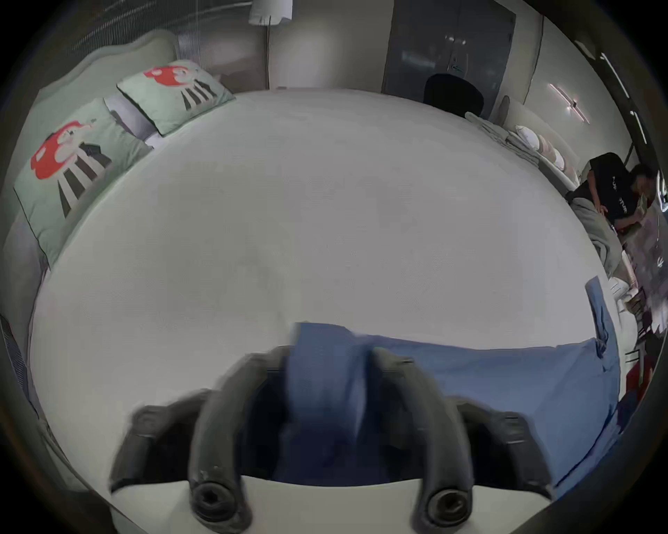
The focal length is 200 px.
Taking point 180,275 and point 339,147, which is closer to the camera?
point 180,275

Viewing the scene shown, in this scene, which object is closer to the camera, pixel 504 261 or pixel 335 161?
pixel 504 261

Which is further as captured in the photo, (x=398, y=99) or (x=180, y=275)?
(x=398, y=99)

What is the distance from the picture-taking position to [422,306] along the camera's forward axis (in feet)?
0.440

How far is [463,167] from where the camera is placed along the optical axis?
0.275 m

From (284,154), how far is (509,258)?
0.320 meters

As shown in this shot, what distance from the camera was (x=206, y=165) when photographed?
23.9 cm

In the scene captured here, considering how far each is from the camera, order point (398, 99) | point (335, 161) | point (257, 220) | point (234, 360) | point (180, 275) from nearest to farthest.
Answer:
point (234, 360) < point (180, 275) < point (257, 220) < point (335, 161) < point (398, 99)

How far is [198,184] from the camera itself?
0.210 m

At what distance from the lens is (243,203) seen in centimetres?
18.6

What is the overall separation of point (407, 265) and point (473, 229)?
0.360ft

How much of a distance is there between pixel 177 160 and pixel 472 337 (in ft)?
1.646

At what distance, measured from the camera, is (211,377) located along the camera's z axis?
99mm

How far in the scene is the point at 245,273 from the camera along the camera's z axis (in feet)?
0.467

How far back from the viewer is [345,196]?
0.195m

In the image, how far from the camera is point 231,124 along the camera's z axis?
0.358 meters

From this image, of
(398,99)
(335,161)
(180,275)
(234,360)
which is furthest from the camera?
(398,99)

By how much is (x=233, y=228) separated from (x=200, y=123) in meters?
0.568

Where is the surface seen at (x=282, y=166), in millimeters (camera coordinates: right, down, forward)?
(-66, -129, 227)

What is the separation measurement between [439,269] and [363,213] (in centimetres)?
8.6

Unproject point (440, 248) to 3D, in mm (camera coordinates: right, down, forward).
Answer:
(97, -17, 165)

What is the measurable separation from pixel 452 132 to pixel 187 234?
2.176 feet

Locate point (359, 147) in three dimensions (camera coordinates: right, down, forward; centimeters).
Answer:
(3.8, -18.6, 26.9)
